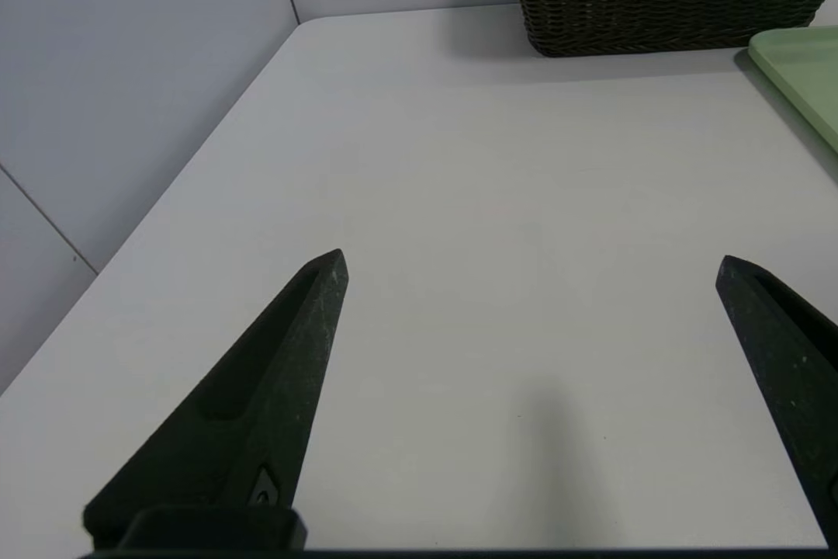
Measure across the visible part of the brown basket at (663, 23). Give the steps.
Actual size ~ 21.5 cm
Edges: (525, 28), (781, 28)
Size in pixels = 781 - 525 = 256 px
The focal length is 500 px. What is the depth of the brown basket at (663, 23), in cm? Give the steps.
Depth = focal length * actual size / size in pixels = 500 * 21.5 / 256 = 42.0 cm
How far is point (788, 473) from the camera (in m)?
0.171
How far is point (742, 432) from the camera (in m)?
0.183
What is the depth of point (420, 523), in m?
0.169
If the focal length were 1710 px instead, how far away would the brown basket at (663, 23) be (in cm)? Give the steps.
Depth = focal length * actual size / size in pixels = 1710 * 21.5 / 256 = 143.6 cm
